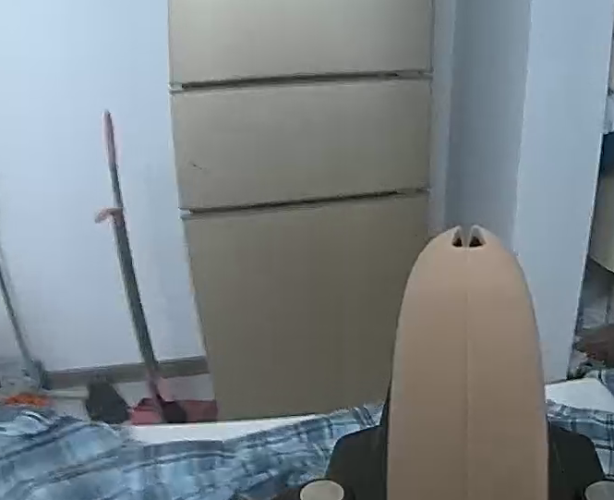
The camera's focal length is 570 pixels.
- camera-nearest of the surface at column 611, row 330 and the fridge at pixel column 302, row 32: fridge at pixel column 302, row 32
- camera-nearest of the surface at column 66, row 120 and the surface at column 592, row 487: surface at column 592, row 487
- camera-nearest of the surface at column 554, row 183 and the surface at column 234, row 427: surface at column 234, row 427
- camera-nearest of the surface at column 207, row 221 and the surface at column 124, row 464: surface at column 124, row 464
- distance between the surface at column 124, row 464 and the fridge at pixel column 302, row 32 (metres): 0.832
